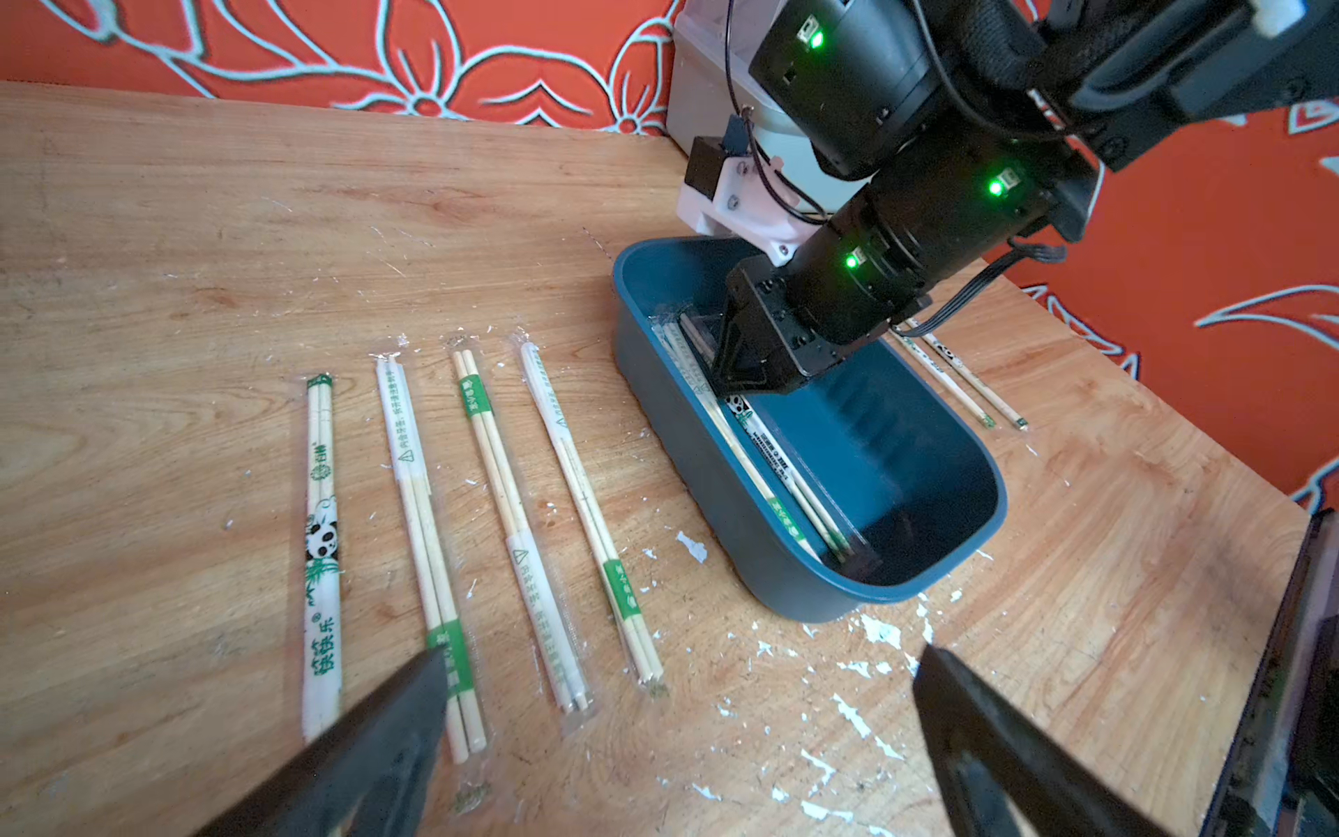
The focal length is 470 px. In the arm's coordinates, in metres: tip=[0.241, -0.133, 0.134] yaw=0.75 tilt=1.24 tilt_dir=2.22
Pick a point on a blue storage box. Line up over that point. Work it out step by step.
Blue storage box: at (890, 451)
Spot straight below the gripper: (591, 771)
Offset right in the image ≈ 0.177 m
Offset up in the image ≈ 0.167 m
Image right, in the arm's axes = (cos(yaw), sin(yaw)) = (cos(0.75), sin(0.75)) = (0.732, 0.682)
Image up, in the arm's axes = (-sin(yaw), cos(yaw)) = (-0.682, 0.732)
Move = offset right × image right + offset up × image up = 0.177 × (0.732, 0.682) + 0.167 × (-0.682, 0.732) = (0.016, 0.243) m
Goal = tip + move = (0.241, -0.133) + (0.016, 0.243) = (0.257, 0.110) m
Length of the move = √(0.016² + 0.243²) = 0.244 m
Already lined up (within 0.02 m)? 0.244 ≥ 0.02, so no
